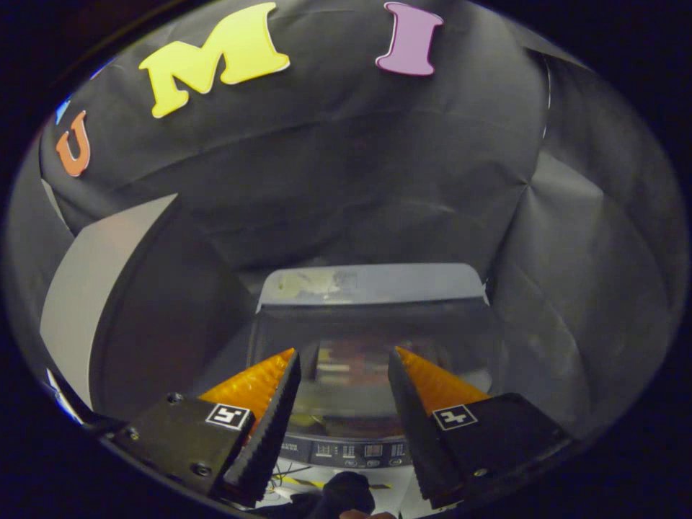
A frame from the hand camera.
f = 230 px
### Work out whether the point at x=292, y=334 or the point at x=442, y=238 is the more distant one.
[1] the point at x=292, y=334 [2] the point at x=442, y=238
[2]

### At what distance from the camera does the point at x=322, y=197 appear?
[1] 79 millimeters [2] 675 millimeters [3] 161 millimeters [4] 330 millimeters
[2]

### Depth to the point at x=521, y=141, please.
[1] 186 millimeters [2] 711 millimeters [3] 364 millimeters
[3]

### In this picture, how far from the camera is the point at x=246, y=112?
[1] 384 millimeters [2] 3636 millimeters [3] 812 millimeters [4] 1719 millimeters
[1]

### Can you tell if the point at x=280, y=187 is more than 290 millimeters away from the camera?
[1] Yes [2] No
[1]

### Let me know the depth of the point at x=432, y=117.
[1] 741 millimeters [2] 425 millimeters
[2]

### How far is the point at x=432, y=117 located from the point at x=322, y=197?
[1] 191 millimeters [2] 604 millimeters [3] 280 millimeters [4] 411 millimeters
[4]

